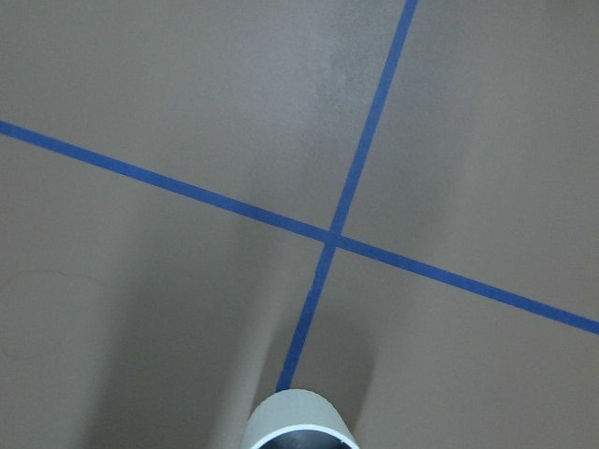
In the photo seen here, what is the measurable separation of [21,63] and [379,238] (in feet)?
1.060

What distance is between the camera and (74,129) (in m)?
0.345

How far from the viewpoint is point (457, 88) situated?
371 millimetres

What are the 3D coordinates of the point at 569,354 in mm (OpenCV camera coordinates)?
(217, 106, 348)

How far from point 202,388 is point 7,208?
0.205 metres

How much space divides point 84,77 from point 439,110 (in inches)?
11.59

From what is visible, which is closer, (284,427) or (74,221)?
(284,427)

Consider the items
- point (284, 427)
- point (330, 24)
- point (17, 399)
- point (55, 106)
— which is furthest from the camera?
point (330, 24)

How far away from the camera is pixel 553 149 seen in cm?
37.0

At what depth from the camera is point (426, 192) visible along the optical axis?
14.08 inches

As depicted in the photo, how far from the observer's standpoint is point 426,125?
0.365 m

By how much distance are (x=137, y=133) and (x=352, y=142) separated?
0.573 feet

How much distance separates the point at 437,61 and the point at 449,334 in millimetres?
230

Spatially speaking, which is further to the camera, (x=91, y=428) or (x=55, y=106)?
(x=55, y=106)

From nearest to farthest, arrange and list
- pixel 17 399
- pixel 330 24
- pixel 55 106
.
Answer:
pixel 17 399 < pixel 55 106 < pixel 330 24

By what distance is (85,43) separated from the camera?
354mm

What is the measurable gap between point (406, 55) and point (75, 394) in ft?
1.238

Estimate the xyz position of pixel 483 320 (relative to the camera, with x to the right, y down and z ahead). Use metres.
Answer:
(0.147, 0.078, 0.347)

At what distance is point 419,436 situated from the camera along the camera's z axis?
332 mm

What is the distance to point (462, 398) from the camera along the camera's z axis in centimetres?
33.8

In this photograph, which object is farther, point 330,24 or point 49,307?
point 330,24

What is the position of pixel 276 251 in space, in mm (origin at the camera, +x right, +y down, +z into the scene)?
(-19, 22, 343)

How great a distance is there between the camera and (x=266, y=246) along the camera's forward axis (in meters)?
0.343
